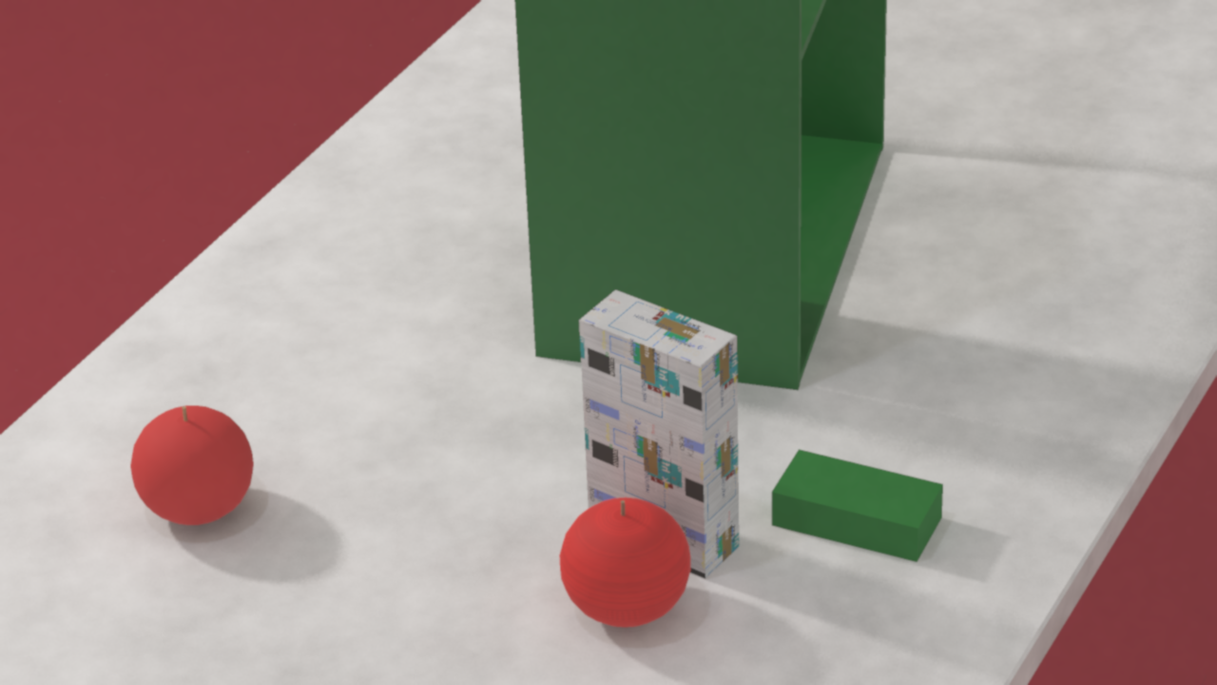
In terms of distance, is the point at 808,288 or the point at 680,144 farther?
the point at 808,288

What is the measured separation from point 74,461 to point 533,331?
325mm

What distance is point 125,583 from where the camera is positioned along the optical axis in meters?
1.89

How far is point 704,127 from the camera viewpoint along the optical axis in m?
1.93

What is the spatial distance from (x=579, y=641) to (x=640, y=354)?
17.8 cm

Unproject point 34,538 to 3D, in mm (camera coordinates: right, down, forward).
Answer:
(-362, 123, 1932)

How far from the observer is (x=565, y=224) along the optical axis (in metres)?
2.00

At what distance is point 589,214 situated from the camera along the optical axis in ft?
6.53

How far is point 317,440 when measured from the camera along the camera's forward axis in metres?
2.00

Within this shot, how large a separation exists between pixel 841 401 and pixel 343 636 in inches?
15.15

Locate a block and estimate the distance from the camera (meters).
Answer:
(857, 505), 1.887 meters

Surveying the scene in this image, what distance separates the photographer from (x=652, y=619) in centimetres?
182.4

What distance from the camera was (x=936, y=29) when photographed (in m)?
2.41

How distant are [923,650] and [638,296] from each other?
0.34 metres

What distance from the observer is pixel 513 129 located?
2.31 metres

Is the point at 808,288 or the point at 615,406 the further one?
the point at 808,288

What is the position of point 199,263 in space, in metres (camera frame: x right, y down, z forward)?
(-0.291, -0.057, 2.178)

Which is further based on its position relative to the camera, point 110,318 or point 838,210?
point 110,318
